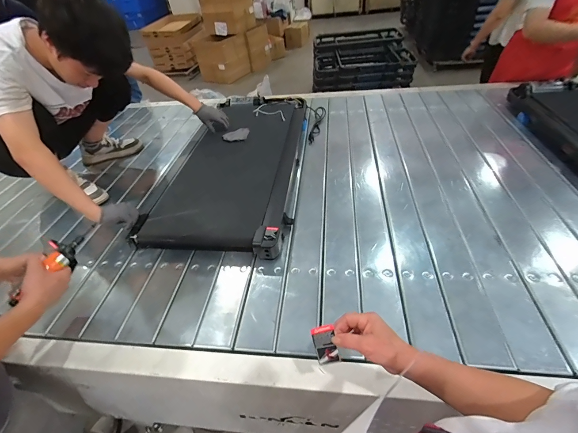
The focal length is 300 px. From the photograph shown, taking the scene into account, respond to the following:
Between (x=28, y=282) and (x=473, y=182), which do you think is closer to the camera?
(x=28, y=282)

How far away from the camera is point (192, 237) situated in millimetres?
935

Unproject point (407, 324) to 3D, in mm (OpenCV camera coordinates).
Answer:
(272, 249, 680)

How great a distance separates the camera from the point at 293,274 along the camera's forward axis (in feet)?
2.727

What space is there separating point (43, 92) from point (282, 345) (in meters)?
1.052

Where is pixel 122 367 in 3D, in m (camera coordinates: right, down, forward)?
(-0.384, 0.349, 0.681)

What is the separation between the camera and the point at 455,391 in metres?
0.382

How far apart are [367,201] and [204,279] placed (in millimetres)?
620

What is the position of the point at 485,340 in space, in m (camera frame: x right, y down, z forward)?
(0.433, 0.273, 0.651)

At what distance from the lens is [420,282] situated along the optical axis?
30.37 inches

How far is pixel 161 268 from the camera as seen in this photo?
909 millimetres

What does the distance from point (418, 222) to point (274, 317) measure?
1.844 feet

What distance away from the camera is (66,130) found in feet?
3.871

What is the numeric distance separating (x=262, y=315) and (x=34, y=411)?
1.766ft

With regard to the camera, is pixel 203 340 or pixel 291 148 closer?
pixel 203 340

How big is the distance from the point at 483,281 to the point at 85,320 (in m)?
1.066

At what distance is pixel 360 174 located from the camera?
113.4 cm

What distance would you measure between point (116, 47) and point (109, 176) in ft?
2.381

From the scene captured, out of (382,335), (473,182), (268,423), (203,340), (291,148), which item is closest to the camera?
(382,335)

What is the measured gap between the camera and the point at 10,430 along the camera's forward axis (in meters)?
0.603

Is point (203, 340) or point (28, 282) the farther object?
point (203, 340)

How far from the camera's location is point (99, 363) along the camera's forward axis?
69.4 cm

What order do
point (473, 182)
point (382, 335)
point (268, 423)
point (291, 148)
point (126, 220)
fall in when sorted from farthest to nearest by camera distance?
point (291, 148), point (473, 182), point (126, 220), point (268, 423), point (382, 335)
